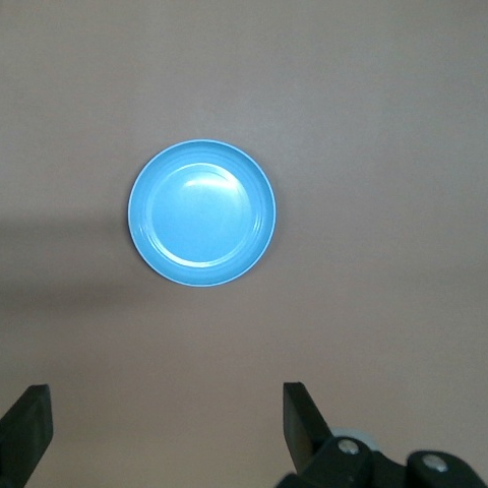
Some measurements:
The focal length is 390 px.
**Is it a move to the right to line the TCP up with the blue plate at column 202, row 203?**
Yes

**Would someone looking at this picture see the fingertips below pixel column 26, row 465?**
No

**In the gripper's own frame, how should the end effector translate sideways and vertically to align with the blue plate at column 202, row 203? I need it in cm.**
2.6 cm right, then 7.3 cm up

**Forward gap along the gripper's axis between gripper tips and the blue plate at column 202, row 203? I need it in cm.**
39.1 cm

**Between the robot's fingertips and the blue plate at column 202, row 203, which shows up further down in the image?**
The robot's fingertips

